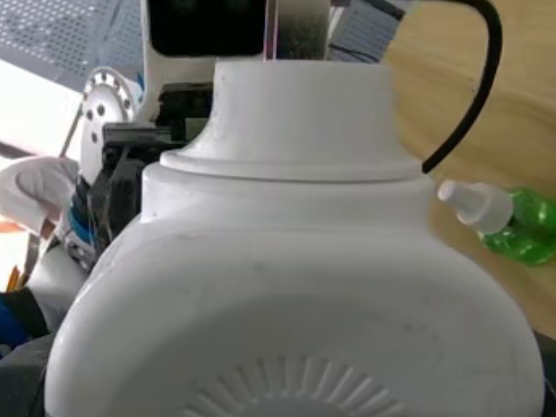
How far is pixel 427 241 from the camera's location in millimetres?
70

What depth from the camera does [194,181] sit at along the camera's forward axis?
72mm

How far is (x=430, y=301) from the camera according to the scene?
6.6cm

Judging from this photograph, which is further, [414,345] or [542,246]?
[542,246]

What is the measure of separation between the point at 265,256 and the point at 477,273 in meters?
0.024

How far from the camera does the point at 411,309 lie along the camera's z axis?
6.6 cm

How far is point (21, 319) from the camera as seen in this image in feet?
1.115

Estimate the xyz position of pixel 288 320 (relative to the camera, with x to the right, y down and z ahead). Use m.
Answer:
(0.001, 0.012, 0.065)

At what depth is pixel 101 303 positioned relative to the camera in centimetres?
6.5

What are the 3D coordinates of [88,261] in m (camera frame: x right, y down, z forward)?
(-0.109, 0.031, 0.350)

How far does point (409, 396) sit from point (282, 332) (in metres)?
0.016

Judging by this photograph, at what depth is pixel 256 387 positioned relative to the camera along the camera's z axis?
0.067 metres

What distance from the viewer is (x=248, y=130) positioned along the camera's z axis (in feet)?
0.236

